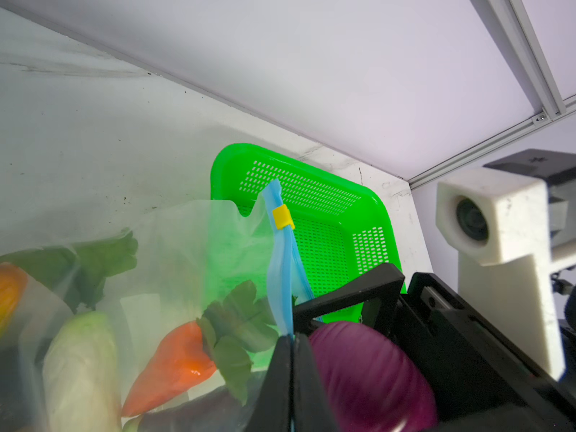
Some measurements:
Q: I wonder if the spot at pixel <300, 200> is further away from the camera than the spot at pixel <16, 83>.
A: yes
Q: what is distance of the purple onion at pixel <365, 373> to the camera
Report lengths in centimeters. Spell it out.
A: ten centimetres
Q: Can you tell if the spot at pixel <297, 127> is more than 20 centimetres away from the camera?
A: yes
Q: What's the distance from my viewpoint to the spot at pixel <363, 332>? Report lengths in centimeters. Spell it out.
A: twelve centimetres
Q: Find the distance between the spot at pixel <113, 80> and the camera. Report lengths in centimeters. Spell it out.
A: thirty-seven centimetres
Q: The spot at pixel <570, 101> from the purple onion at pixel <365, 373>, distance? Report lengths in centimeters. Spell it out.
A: eighty-seven centimetres
